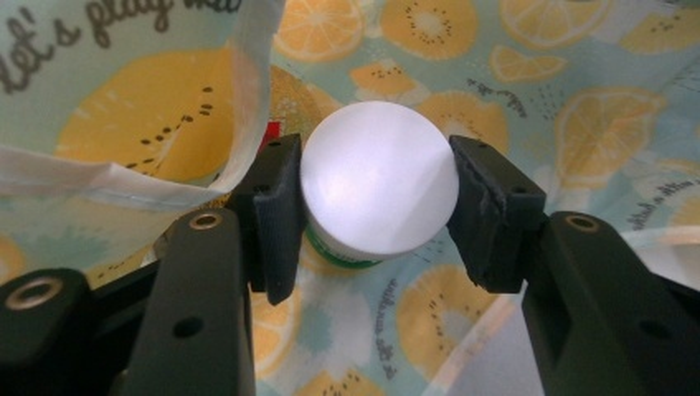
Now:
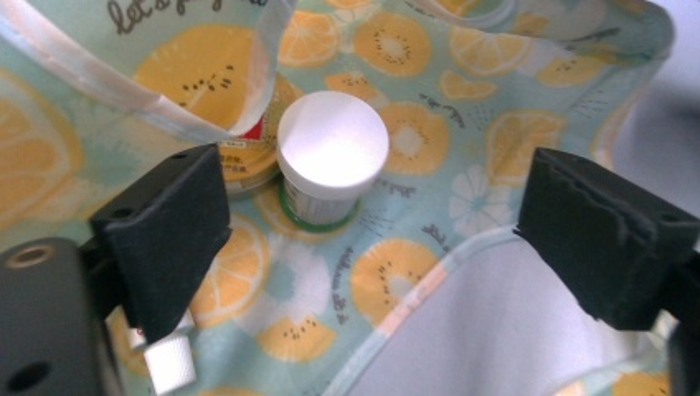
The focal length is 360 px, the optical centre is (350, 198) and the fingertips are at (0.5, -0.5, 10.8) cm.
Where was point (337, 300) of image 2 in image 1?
[382, 348]
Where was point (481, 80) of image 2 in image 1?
[544, 53]
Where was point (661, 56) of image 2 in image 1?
out of view
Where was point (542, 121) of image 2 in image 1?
[630, 101]
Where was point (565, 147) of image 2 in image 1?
[665, 133]
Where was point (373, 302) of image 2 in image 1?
[425, 348]
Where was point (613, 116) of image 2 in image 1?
out of view
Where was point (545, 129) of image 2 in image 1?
[635, 111]
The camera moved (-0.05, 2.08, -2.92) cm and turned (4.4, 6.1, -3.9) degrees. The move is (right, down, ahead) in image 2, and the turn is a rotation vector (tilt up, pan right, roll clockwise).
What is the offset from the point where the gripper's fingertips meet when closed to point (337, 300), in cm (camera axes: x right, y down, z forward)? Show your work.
Match in image 1: (382, 348)
Lens distortion: small
With the camera's turn undone = (382, 348) rotated by (-4.4, -6.1, 3.9) degrees = (332, 382)
Parallax in y = 382 - 300 = 82 px
Pixels from centre = 382 - 198 = 184 px
Depth = (focal length * move down - pixels from centre * move ahead) / parallax = (360 * 2.08 - 184 * (-2.92)) / 82 = (748.8 - (-537.28)) / 82 = 1286.08 / 82 = 15.7 cm
Right of the camera = (x - centre x) * depth / focal length = (337 - 350) * 15.7 / 360 = -0.6 cm
Down from the camera = (y - centre y) * depth / focal length = (300 - 198) * 15.7 / 360 = 4.4 cm
Offset = (right, down, depth) - fingertips = (-0.6, 4.4, 15.7) - (0.5, -0.5, 10.8) = (-1.1, 4.9, 4.9) cm
If I closed now, would that point be between the fingertips? no
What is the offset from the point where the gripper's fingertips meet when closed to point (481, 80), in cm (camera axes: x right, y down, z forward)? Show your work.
Match in image 1: (544, 53)
Lens distortion: small
With the camera's turn undone = (544, 53) rotated by (-4.4, -6.1, 3.9) degrees = (501, 102)
Parallax in y = 102 - 80 = 22 px
Pixels from centre = 102 - 198 = -96 px
Depth = (focal length * move down - pixels from centre * move ahead) / parallax = (360 * 2.08 - (-96) * (-2.92)) / 22 = (748.8 - 280.32) / 22 = 468.48 / 22 = 21.3 cm
Right of the camera = (x - centre x) * depth / focal length = (481 - 350) * 21.3 / 360 = 7.8 cm
Down from the camera = (y - centre y) * depth / focal length = (80 - 198) * 21.3 / 360 = -7.0 cm
Offset = (right, down, depth) - fingertips = (7.8, -7.0, 21.3) - (0.5, -0.5, 10.8) = (7.3, -6.5, 10.5) cm
If I closed now, would that point be between the fingertips? no
